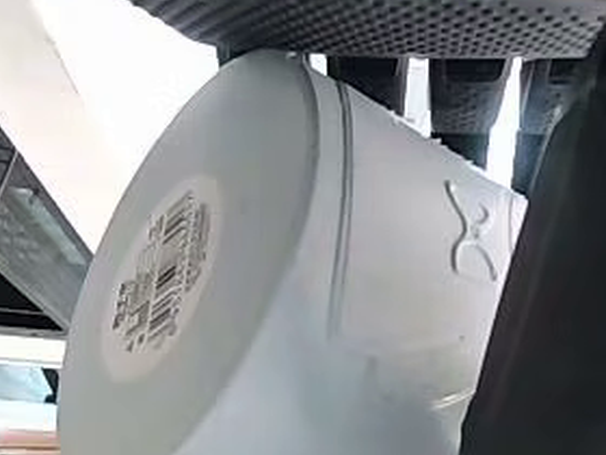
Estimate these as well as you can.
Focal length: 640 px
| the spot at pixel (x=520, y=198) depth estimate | 10.1 cm |
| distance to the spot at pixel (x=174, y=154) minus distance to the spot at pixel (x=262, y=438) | 3.2 cm |
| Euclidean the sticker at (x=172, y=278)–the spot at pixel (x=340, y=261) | 2.9 cm |
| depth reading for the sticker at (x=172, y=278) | 9.7 cm |
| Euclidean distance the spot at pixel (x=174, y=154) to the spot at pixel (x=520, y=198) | 5.7 cm |
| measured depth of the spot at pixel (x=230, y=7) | 8.8 cm |
